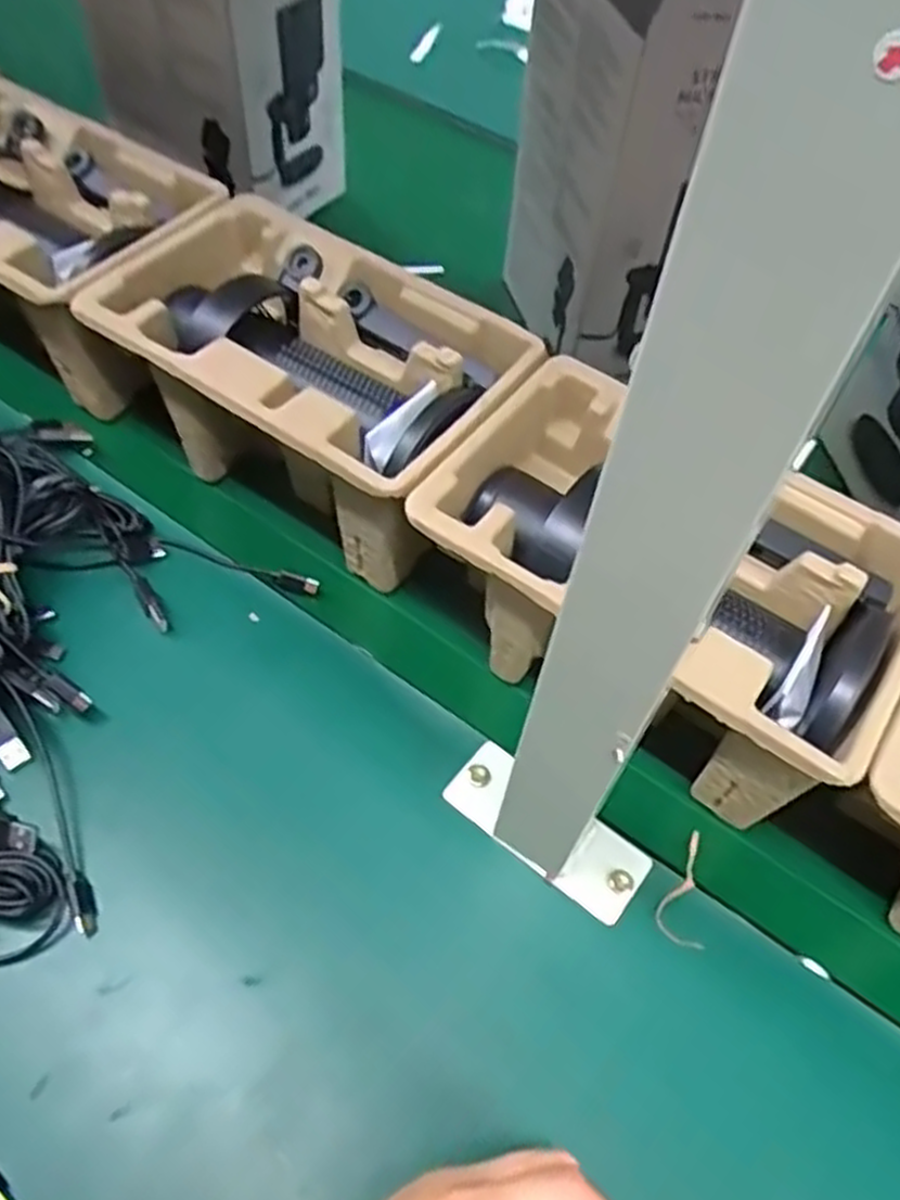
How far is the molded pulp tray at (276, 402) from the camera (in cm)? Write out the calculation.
Opposite edges: (77, 318), (420, 536)
Physical span ≈ 24.3 cm
Span in the image = sqrt((420 - 77)^2 + (536 - 318)^2) = 406 px
Focal length ≈ 850 px
Distance from the camera = focal length * physical span / span in the image = 850 * 24.3 / 406 = 50.9 cm
